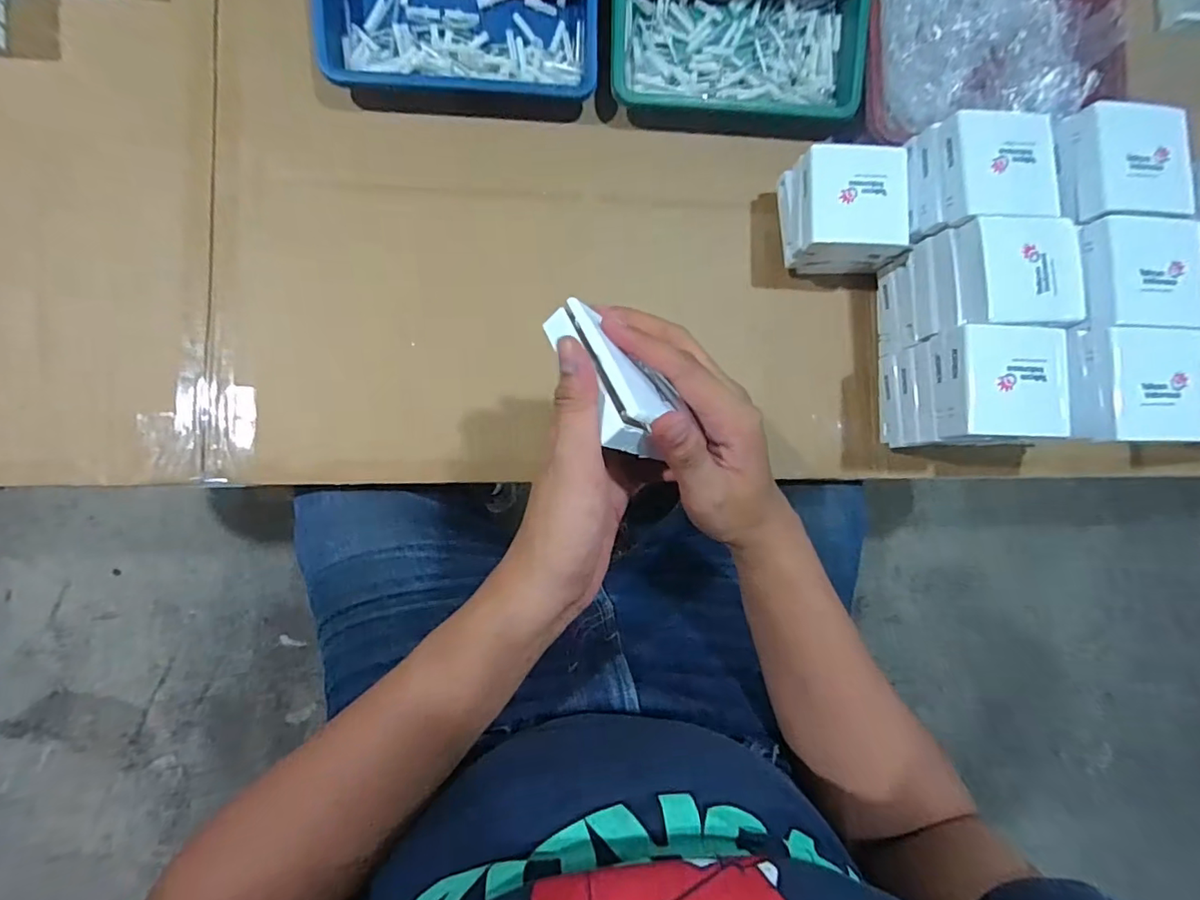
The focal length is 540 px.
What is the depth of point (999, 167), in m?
0.42
